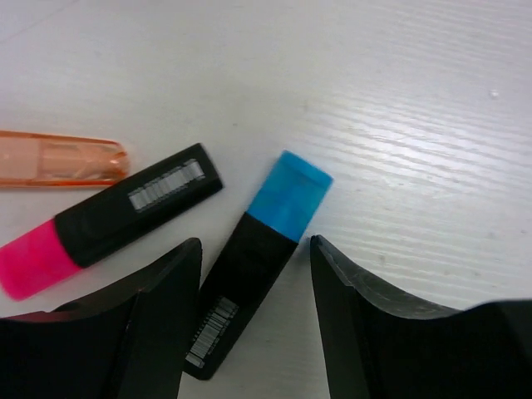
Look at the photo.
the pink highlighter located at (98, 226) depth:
14 centimeters
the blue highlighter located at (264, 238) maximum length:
11 centimeters
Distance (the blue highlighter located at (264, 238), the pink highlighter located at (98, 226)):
7 centimeters
